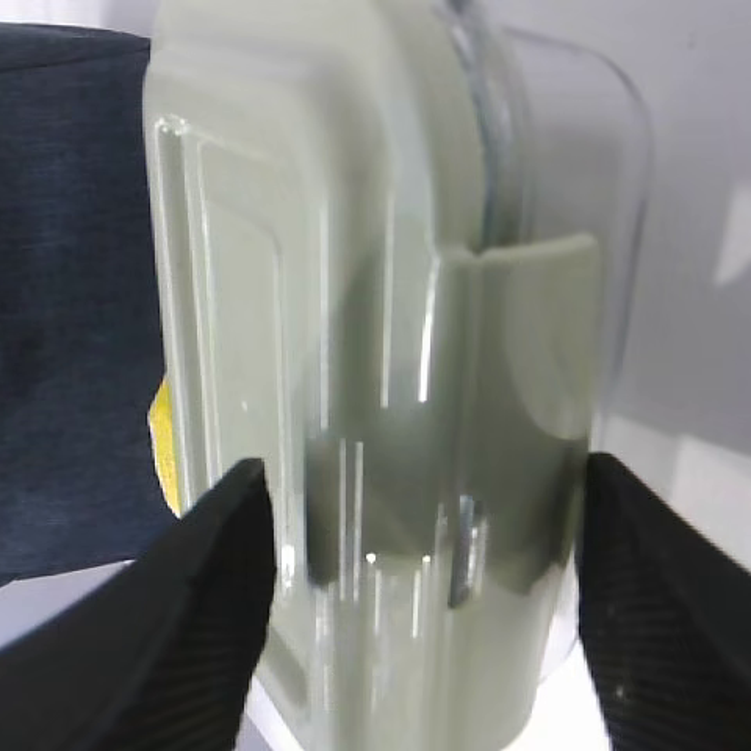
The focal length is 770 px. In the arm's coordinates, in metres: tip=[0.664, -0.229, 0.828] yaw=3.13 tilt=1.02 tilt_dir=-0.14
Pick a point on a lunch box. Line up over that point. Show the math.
Lunch box: pixel (393, 393)
Spot straight below the gripper: (418, 508)
Offset right in the image ≈ 0.010 m (measured in the arm's xy plane; from this camera angle, the point appears left of the landing spot)
Offset up in the image ≈ 0.025 m
Image right, in the arm's axes = (cos(yaw), sin(yaw)) = (cos(3.13), sin(3.13)) = (-1.000, 0.012)
Image up, in the arm's axes = (-sin(yaw), cos(yaw)) = (-0.012, -1.000)
Move = offset right · image right + offset up · image up = 0.010 · (-1.000, 0.012) + 0.025 · (-0.012, -1.000) = (-0.010, -0.025) m
New position = tip + move = (0.664, -0.229) + (-0.010, -0.025) = (0.654, -0.254) m
Distance to move = √((-0.010)² + (-0.025)²) = 0.027 m
Lined up before moving (within 0.02 m)? 0.027 ≥ 0.02, so no
